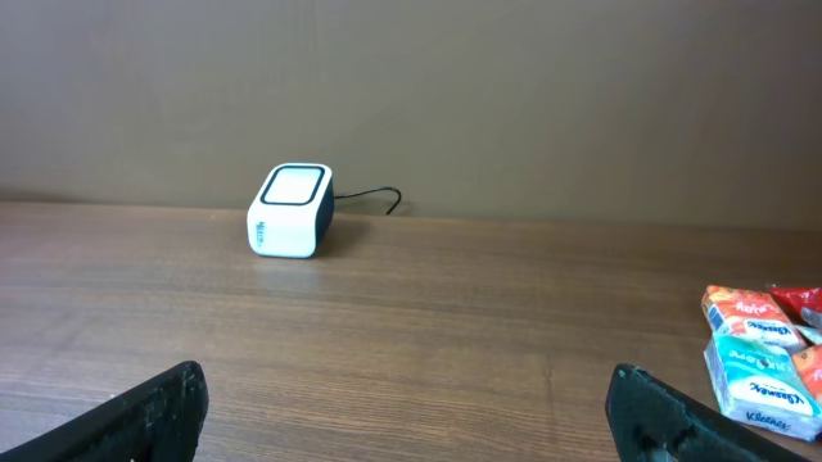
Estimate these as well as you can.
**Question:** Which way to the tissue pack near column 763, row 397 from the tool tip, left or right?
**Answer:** Right

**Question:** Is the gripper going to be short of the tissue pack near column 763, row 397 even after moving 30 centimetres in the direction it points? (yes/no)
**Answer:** No

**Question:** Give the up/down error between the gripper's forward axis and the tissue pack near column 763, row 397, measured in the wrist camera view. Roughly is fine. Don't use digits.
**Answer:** Fifteen centimetres down

